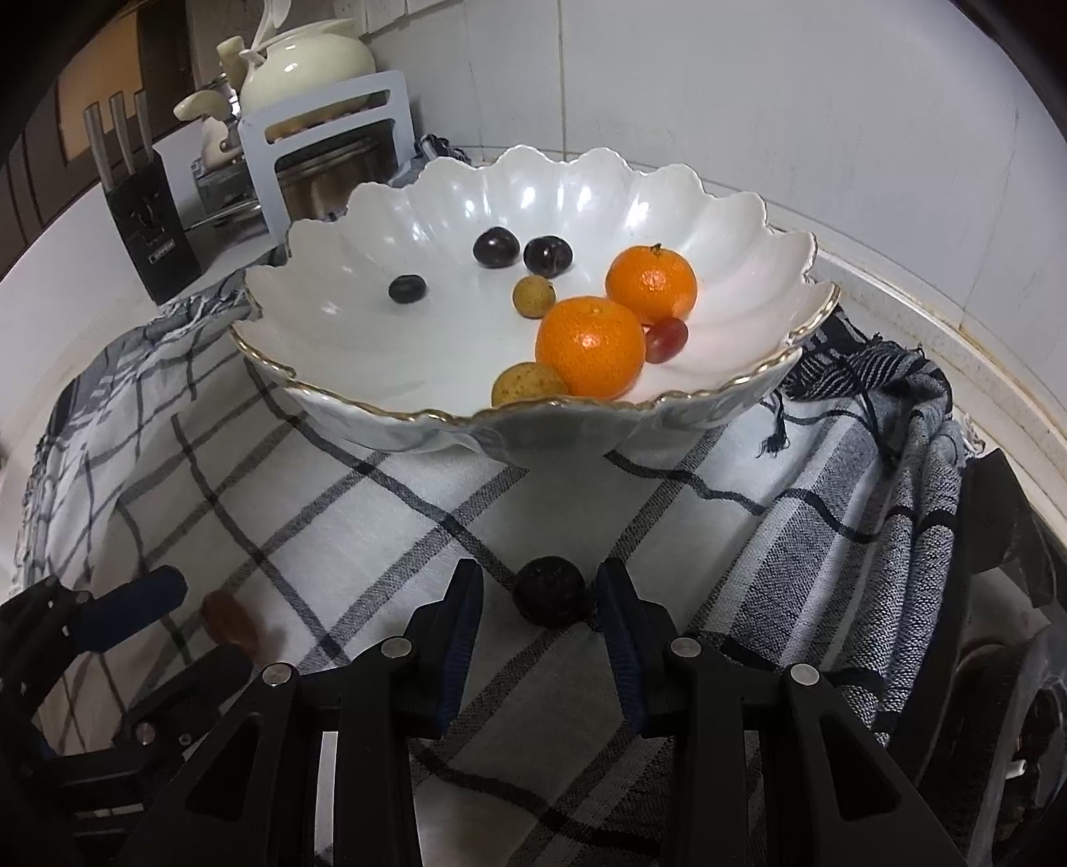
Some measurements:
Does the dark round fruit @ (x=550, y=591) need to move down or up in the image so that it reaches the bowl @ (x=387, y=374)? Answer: up
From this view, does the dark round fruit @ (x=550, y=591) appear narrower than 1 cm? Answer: No
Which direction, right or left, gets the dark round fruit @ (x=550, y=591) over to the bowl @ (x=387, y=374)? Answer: left
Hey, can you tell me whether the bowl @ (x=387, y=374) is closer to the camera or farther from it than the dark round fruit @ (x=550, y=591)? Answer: farther
